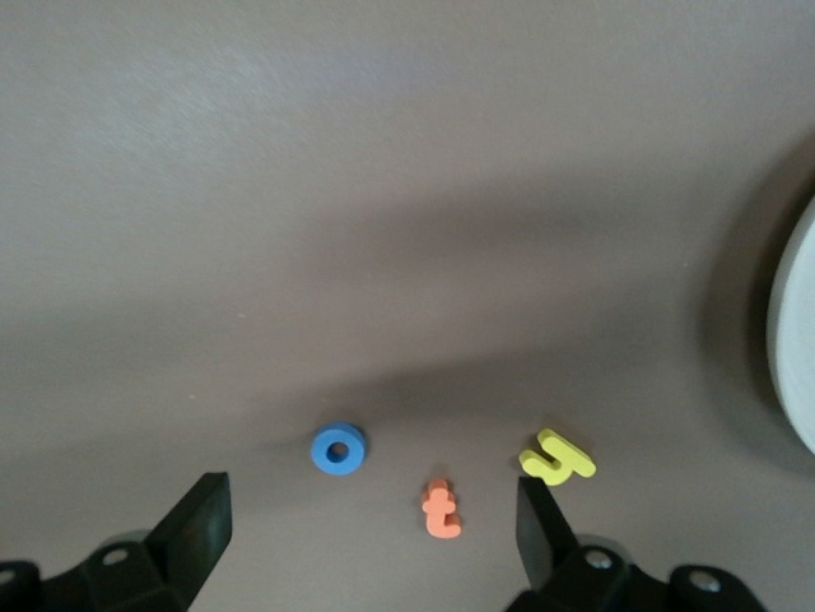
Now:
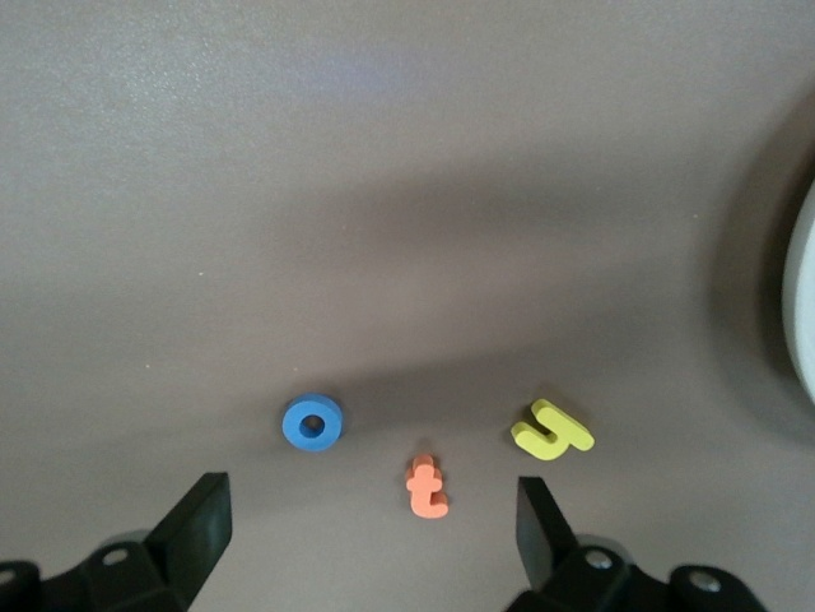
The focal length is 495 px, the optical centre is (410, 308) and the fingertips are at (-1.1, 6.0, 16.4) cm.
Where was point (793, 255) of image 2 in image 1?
[782, 273]
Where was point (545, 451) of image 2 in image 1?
[550, 477]
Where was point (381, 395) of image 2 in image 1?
[400, 424]
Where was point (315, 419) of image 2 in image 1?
[340, 446]
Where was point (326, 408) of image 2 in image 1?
[351, 436]
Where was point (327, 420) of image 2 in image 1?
[352, 447]
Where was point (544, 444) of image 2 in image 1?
[549, 470]
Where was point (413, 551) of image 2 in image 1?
[427, 569]
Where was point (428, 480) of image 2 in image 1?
[442, 502]
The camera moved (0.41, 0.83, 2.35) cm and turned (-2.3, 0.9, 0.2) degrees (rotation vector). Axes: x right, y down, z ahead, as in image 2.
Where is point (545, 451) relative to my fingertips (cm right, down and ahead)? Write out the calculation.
Same point in image 1: (550, 477)
Lens distortion: small
With the camera's turn undone = (550, 477) rotated by (2.3, -0.9, -0.2) degrees = (540, 454)
Shift in x = 540 - 545 = -5 px, too small to triangulate
Depth ~ 22.4 cm
Right of the camera ~ 6.2 cm
Down from the camera ~ 6.6 cm
Offset = (right, down, depth) - fingertips = (6.2, 6.6, 22.4) - (-1.1, 6.0, 16.4) = (7.3, 0.6, 6.0) cm
Between the fingers? no
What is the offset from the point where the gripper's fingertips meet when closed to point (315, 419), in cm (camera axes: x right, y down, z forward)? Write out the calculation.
Same point in image 1: (340, 446)
Lens distortion: small
With the camera's turn undone = (340, 446) rotated by (2.3, -0.9, -0.2) degrees = (333, 425)
Shift in x = 333 - 315 = 18 px
Pixels from centre = 333 - 410 = -77 px
Depth = (focal length * move right - pixels from centre * move ahead) / shift = (495 * 0.41 - (-77) * 2.35) / 18 = (202.95 - (-180.95)) / 18 = 383.9 / 18 = 21.3 cm
Right of the camera = (x - centre x) * depth / focal length = (315 - 410) * 21.3 / 495 = -4.1 cm
Down from the camera = (y - centre y) * depth / focal length = (419 - 308) * 21.3 / 495 = 4.8 cm
Offset = (right, down, depth) - fingertips = (-4.1, 4.8, 21.3) - (-1.1, 6.0, 16.4) = (-3.0, -1.2, 4.9) cm
Between the fingers? no
